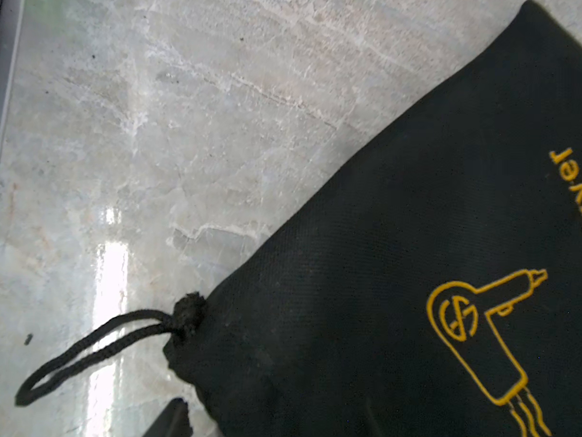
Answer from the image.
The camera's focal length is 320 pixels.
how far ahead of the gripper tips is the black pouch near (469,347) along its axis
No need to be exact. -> The black pouch near (469,347): 4 centimetres.
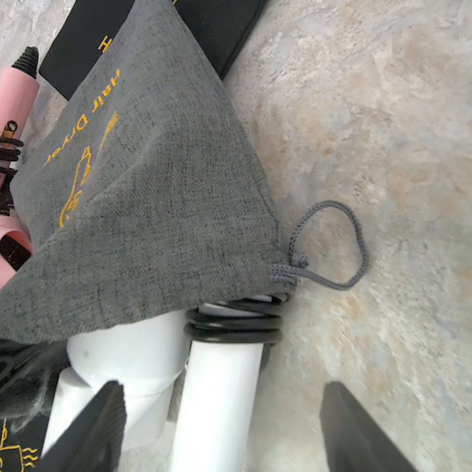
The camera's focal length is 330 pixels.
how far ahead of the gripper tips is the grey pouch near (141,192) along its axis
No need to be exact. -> The grey pouch near (141,192): 8 centimetres.
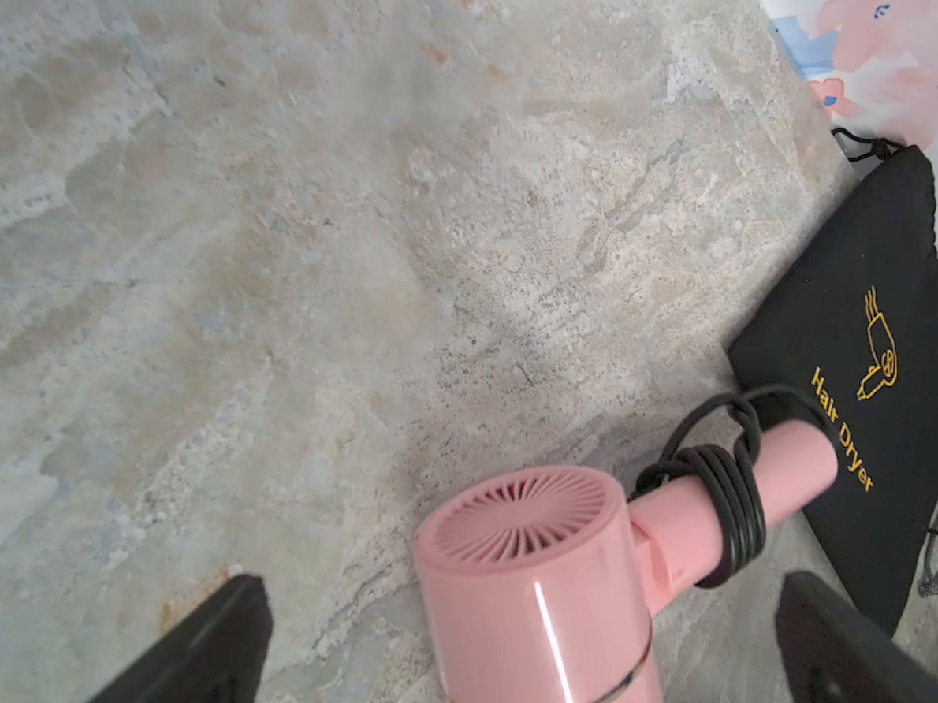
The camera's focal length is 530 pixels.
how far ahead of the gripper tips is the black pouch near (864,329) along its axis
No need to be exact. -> The black pouch near (864,329): 24 centimetres.
